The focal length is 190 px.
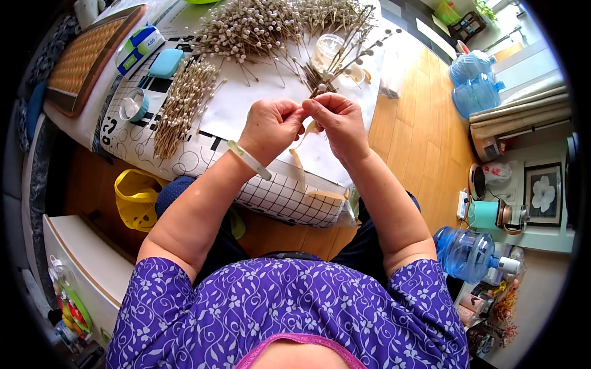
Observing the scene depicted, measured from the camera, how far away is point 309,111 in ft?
0.812

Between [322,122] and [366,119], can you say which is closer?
[322,122]

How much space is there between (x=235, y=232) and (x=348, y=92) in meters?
0.637

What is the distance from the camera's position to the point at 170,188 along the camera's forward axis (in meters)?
0.274

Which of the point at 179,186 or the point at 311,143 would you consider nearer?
the point at 179,186

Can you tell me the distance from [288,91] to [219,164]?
0.726ft

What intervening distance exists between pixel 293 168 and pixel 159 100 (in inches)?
13.61

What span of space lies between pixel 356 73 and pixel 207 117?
0.352 m

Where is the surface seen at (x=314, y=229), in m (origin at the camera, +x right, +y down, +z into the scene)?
(0.093, 0.198, 0.765)

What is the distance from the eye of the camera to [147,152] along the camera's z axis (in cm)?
31.4

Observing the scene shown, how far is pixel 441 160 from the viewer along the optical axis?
0.870 metres

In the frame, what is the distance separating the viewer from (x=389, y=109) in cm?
83.5

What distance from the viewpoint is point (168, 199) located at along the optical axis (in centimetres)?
26.4

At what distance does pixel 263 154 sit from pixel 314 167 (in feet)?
0.488

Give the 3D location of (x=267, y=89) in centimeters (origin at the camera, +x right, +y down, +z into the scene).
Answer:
(-5.1, -18.9, 35.1)

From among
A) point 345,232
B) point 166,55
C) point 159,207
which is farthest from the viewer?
point 345,232

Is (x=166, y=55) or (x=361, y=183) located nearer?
(x=361, y=183)

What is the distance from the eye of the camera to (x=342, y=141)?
246mm

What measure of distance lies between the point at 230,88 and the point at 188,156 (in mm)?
163

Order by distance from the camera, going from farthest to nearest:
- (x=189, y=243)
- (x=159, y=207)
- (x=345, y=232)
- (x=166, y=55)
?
(x=345, y=232) → (x=166, y=55) → (x=159, y=207) → (x=189, y=243)

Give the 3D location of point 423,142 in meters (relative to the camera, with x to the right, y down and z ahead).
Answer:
(0.735, -0.221, 0.851)

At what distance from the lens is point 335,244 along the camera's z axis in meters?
0.769

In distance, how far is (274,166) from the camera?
1.142 feet
